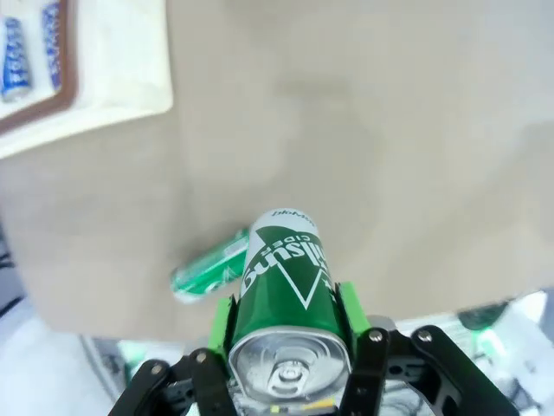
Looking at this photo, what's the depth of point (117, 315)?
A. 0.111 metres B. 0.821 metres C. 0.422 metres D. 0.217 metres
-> C
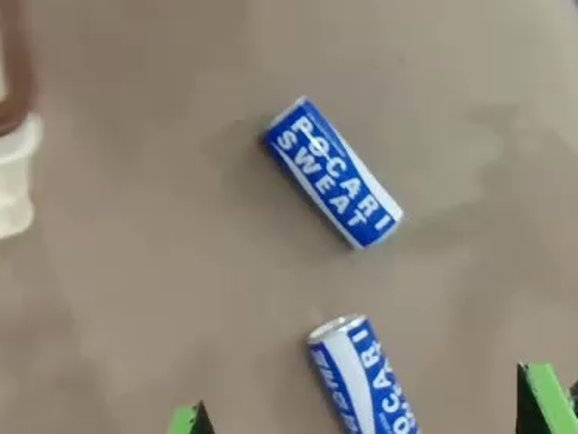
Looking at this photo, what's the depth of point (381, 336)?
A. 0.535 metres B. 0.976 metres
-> A
